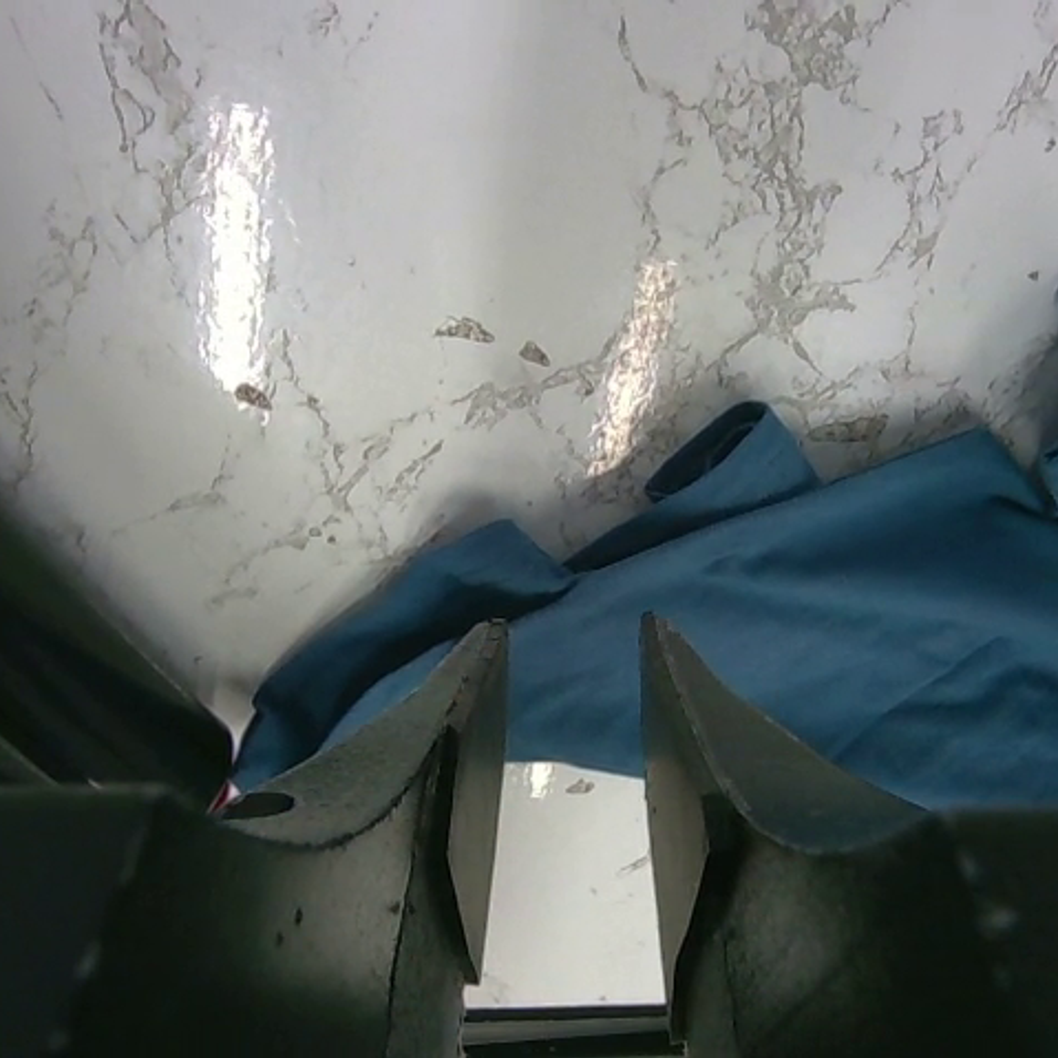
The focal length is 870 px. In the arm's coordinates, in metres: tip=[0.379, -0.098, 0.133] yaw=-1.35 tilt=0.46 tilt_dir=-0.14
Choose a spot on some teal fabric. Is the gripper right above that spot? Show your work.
Teal fabric: at (988, 639)
Spot straight below the gripper: (503, 418)
Error right in the picture ≈ 0.161 m
Error up in the picture ≈ -0.081 m
Picture right, in the arm's axes = (cos(yaw), sin(yaw)) = (cos(-1.35), sin(-1.35)) = (0.219, -0.976)
Picture up, in the arm's axes = (-sin(yaw), cos(yaw)) = (0.976, 0.219)
Move = error right · picture right + error up · picture up = 0.161 · (0.219, -0.976) + (-0.081) · (0.976, 0.219) = (-0.044, -0.175) m
Target = tip + move = (0.379, -0.098) + (-0.044, -0.175) = (0.335, -0.273) m
Length of the move = √((-0.044)² + (-0.175)²) = 0.180 m
Lined up (within 0.02 m)? 0.180 ≥ 0.02, so no
